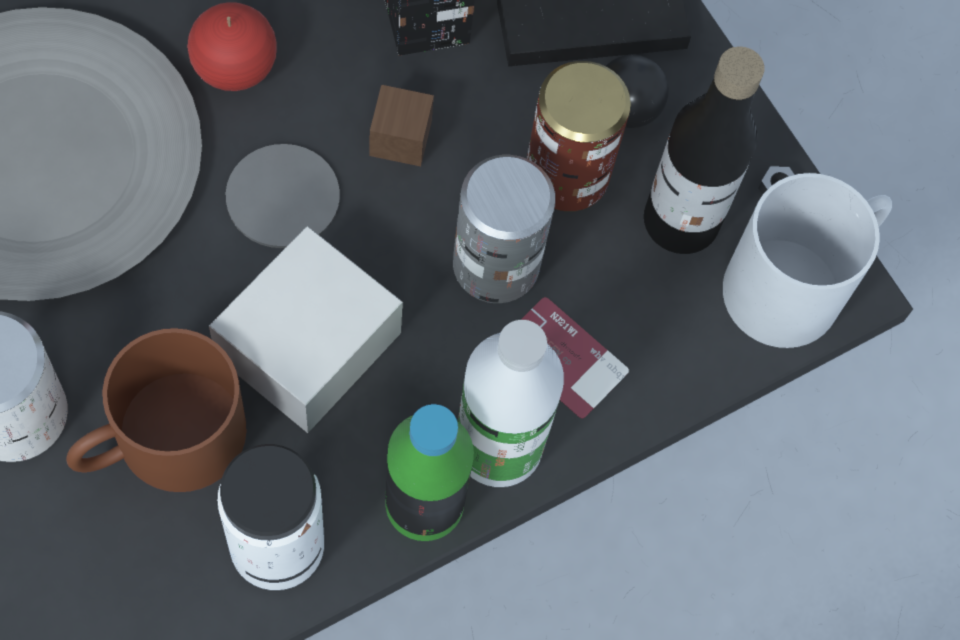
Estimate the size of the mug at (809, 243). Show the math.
Real size ≈ 13.7 cm
Edge pixels: (763, 342), (840, 180)
Apparent size = √((840 − 763)² + (342 − 180)²) = 179 px
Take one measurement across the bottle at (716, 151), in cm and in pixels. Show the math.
Real size ≈ 5.8 cm
Edge pixels: (669, 135), (748, 163)
Apparent size = √((748 − 669)² + (163 − 135)²) = 84 px
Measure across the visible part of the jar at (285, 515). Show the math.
Real size ≈ 6.3 cm
Edge pixels: (222, 520), (321, 513)
Apparent size = √((321 − 222)² + (520 − 513)²) = 99 px
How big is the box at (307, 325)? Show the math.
Real size ≈ 11.6 cm
Edge pixels: (251, 386), (360, 269)
Apparent size = √((360 − 251)² + (386 − 269)²) = 160 px
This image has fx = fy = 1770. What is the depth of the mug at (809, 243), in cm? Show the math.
Distance = focal length × real size ÷ apparent size = 1770 × 13.7 ÷ 179 = 135.5 cm
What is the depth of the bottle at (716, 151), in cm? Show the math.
Distance = focal length × real size ÷ apparent size = 1770 × 5.8 ÷ 84 = 122.2 cm
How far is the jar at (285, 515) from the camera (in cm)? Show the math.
Distance = focal length × real size ÷ apparent size = 1770 × 6.3 ÷ 99 = 112.6 cm
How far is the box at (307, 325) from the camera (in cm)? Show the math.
Distance = focal length × real size ÷ apparent size = 1770 × 11.6 ÷ 160 = 128.3 cm
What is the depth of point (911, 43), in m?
2.176
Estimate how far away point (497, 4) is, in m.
1.427
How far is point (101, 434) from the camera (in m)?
1.195
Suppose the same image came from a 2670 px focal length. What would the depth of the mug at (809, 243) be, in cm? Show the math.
Distance = focal length × real size ÷ apparent size = 2670 × 13.7 ÷ 179 = 204.4 cm
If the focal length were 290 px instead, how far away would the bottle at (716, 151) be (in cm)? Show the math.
Distance = focal length × real size ÷ apparent size = 290 × 5.8 ÷ 84 = 20.0 cm
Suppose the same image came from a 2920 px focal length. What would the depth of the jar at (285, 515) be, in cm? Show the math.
Distance = focal length × real size ÷ apparent size = 2920 × 6.3 ÷ 99 = 185.8 cm
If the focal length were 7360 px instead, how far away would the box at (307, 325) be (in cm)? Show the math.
Distance = focal length × real size ÷ apparent size = 7360 × 11.6 ÷ 160 = 533.6 cm
